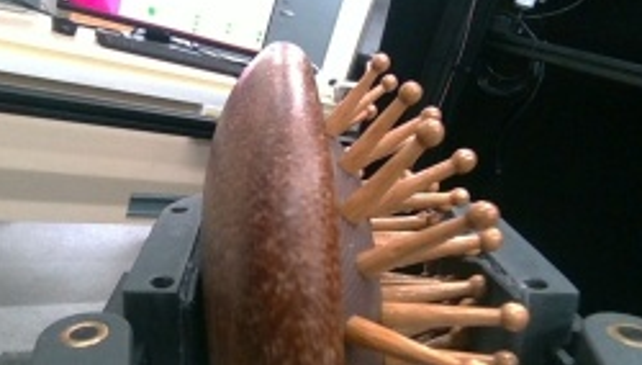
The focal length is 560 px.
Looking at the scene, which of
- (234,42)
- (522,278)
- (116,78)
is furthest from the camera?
(234,42)

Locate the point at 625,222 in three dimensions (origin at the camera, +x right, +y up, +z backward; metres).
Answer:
(0.624, -0.084, -1.207)

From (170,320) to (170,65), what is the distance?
1434 millimetres

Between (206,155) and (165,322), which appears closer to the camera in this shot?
(165,322)

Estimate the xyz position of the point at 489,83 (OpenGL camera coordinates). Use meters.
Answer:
(0.404, 0.239, -1.411)

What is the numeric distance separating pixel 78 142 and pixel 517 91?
1043 mm

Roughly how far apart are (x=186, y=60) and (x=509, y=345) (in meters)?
1.480

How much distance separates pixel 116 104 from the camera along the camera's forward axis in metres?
0.965

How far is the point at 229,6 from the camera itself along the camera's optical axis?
5.401ft

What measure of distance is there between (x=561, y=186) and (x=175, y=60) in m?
0.990

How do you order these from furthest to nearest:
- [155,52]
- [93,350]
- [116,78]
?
[155,52]
[116,78]
[93,350]

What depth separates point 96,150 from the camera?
4.214 feet

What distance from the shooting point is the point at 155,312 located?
0.259 feet

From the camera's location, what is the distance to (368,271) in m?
0.092

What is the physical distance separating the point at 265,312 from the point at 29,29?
1430 mm

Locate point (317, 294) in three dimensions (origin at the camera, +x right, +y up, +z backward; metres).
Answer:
(-0.001, -0.014, -0.071)

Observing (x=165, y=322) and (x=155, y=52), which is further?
(x=155, y=52)

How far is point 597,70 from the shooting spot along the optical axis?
3.864 ft

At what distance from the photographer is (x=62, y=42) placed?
1244 millimetres

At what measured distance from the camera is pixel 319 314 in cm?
7.0

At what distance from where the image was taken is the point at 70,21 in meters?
1.399

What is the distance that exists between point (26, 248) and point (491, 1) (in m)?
1.518

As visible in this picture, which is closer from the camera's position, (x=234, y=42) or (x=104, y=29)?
(x=104, y=29)
